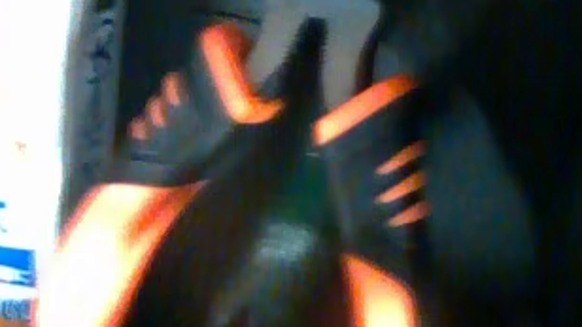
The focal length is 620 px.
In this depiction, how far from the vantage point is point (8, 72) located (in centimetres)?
11.4

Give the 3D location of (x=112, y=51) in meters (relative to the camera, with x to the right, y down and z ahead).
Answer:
(-0.034, -0.022, 0.124)

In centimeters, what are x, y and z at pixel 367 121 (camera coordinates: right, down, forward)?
(1.2, -0.6, 9.5)

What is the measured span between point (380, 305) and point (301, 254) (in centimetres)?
4.2

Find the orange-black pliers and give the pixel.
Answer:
(337, 16)

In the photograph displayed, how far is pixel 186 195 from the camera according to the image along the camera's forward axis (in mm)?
114

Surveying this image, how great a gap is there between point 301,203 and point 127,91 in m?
0.04

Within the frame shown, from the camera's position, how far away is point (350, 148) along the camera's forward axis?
0.10 metres

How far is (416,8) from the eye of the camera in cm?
12.2

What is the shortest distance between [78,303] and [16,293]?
21 mm

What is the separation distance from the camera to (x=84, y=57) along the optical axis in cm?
11.6

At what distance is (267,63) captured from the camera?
0.10m

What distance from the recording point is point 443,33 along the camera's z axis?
0.401 feet

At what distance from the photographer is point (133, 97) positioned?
0.13 m

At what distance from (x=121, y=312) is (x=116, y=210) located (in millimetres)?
20
